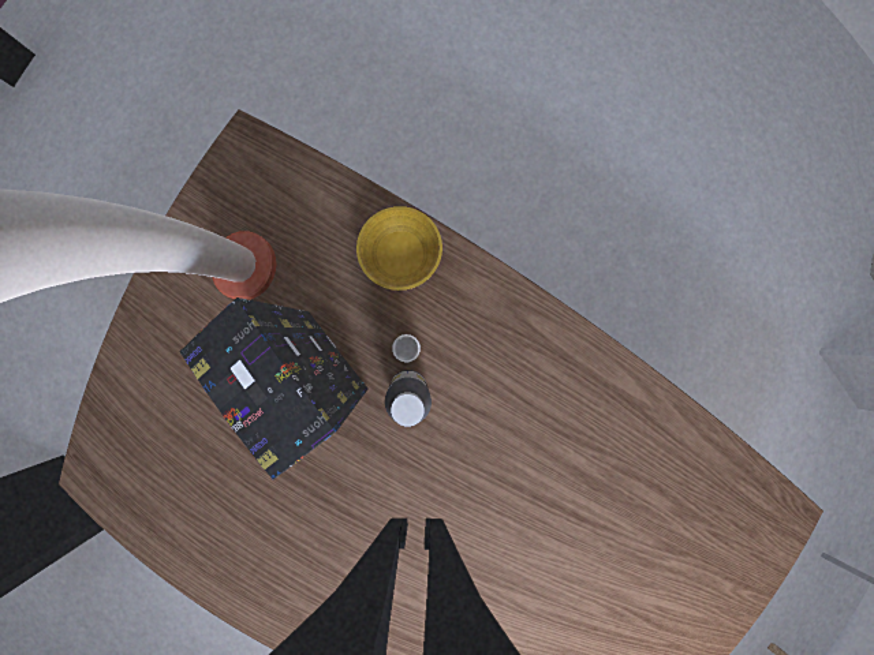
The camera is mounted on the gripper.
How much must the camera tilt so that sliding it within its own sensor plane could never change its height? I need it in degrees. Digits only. 4
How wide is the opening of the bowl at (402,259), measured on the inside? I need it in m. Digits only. 0.09
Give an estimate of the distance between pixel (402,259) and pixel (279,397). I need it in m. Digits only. 0.27
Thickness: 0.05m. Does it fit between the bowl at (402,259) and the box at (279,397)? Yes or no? yes
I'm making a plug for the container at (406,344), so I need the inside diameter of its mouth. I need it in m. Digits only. 0.03
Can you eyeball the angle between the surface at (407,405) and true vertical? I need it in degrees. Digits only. 90
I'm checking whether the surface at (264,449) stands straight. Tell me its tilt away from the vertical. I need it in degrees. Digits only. 90
